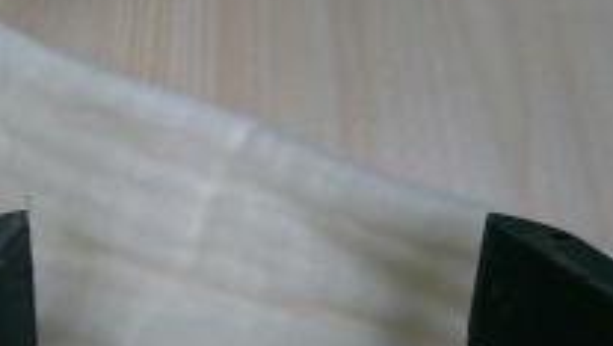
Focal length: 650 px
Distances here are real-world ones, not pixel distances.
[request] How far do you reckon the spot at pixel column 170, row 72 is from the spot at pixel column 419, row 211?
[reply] Around 64 millimeters, point to point.
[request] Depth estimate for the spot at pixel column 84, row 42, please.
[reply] The spot at pixel column 84, row 42 sits about 148 millimeters away.
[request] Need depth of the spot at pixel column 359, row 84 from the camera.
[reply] It's 156 millimeters away.
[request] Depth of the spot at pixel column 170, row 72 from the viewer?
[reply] It's about 148 millimeters away.
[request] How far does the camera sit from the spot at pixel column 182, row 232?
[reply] Looks like 128 millimeters.
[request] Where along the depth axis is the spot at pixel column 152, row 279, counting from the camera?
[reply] Its depth is about 122 millimeters.
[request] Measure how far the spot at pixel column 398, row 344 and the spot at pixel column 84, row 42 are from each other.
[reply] 97 millimeters
